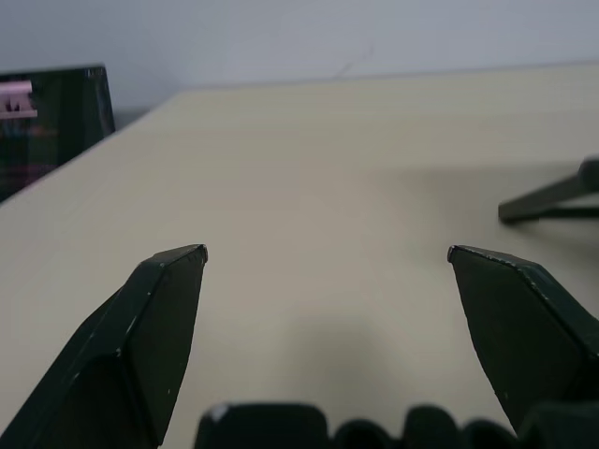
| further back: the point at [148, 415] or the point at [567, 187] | the point at [567, 187] |
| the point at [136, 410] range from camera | 2.5 in |
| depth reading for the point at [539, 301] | 2.7 in |
